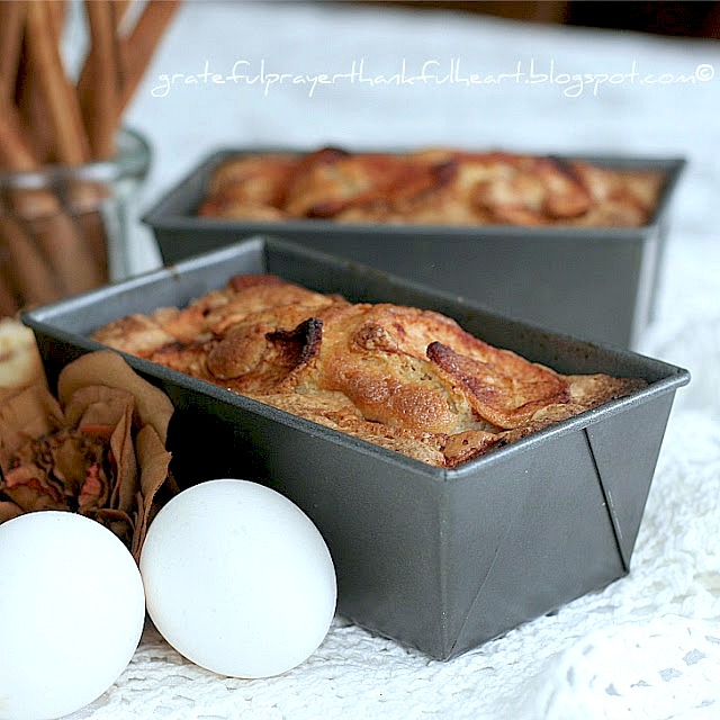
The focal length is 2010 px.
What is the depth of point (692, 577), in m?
0.547
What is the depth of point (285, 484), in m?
0.529
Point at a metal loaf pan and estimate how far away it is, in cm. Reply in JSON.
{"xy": [393, 498], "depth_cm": 50.1}
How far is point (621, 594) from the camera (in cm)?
54.7
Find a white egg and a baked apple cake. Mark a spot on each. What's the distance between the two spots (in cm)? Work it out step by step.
White egg: at (239, 578), depth ≈ 49.8 cm
Baked apple cake: at (363, 369), depth ≈ 54.6 cm
Offset in the image plane ≈ 6.0 cm
Depth offset = 54.6 - 49.8 = 4.8 cm
Distance = √(offset in the image plane² + depth offset²) = √(6.0² + 4.8²) = 7.7 cm
